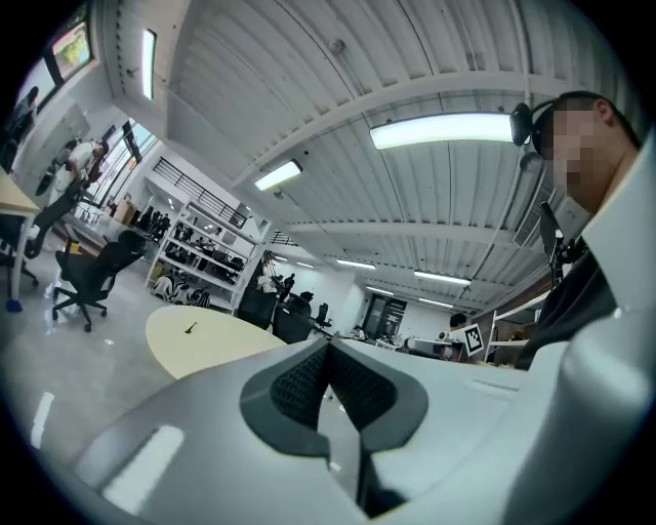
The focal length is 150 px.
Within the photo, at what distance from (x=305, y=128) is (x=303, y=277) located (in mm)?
5290

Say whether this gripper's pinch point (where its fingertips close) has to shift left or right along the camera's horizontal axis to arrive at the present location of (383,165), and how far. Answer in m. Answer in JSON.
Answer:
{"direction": "right", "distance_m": 0.671}

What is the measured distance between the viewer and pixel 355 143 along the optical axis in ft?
4.905

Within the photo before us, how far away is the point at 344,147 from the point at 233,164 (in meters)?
2.432

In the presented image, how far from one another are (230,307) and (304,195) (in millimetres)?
3076

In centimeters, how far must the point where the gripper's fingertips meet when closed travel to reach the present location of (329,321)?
564.7

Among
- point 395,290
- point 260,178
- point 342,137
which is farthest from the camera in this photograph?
point 395,290

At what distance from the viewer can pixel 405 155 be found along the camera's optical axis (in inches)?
54.39

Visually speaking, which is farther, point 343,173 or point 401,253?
point 401,253

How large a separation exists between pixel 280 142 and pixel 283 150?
22.1 centimetres

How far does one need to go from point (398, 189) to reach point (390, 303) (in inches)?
168.29

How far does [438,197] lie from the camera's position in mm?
1662

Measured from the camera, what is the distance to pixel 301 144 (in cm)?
174.7

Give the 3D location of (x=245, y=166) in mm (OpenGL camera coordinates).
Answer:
(-1607, 1859, -2534)

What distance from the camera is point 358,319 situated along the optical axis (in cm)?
525.5

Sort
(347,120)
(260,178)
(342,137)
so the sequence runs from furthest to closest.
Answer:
(260,178) > (342,137) > (347,120)

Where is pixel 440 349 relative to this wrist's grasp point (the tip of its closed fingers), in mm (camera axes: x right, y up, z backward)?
(232, -135, -150)

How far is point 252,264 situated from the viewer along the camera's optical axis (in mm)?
3834

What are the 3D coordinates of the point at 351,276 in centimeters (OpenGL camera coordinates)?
(81.4, -52.3, -529.1)

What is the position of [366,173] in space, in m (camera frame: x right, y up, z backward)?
(0.516, 1.166, -1.859)

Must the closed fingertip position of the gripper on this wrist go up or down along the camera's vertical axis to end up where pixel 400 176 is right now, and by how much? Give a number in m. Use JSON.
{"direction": "up", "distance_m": 1.109}

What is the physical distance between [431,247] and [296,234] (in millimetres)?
3699

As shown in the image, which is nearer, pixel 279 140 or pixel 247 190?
pixel 279 140

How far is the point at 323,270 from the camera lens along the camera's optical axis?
5.989m

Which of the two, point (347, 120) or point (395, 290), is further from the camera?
point (395, 290)

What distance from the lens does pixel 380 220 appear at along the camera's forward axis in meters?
2.702

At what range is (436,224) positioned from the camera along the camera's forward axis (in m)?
2.086
